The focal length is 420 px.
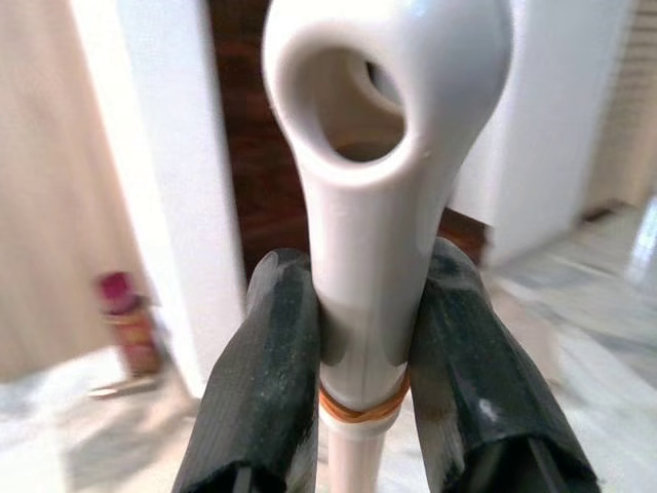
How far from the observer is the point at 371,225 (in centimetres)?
6.1

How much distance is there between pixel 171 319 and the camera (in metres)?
0.97

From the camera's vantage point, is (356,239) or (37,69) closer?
(356,239)

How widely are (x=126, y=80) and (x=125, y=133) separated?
157mm

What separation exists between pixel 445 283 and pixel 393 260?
1.5 centimetres

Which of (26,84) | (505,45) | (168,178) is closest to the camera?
(505,45)

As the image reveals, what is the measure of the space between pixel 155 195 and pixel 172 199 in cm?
3.1

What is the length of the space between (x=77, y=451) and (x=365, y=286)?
111.0cm

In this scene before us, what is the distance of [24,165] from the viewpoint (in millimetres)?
930

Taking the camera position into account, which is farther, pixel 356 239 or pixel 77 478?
pixel 77 478

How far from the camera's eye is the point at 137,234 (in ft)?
3.56

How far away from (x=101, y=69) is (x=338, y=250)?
940 mm

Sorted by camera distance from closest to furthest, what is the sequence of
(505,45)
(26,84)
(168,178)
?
(505,45), (168,178), (26,84)

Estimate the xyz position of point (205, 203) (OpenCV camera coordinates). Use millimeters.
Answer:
(-243, -78, 807)

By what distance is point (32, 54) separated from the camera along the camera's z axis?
865mm

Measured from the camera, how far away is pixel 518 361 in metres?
0.06

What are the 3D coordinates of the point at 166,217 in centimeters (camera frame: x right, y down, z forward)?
(-30.8, -5.1, 78.2)

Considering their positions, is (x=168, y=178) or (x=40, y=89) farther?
(x=40, y=89)

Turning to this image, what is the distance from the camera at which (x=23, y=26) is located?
84.1cm

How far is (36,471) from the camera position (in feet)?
2.88

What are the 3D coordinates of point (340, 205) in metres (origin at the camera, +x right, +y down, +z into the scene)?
(0.001, -0.006, 0.061)

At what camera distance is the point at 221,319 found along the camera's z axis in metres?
0.91

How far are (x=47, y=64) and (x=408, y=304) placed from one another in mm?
1087
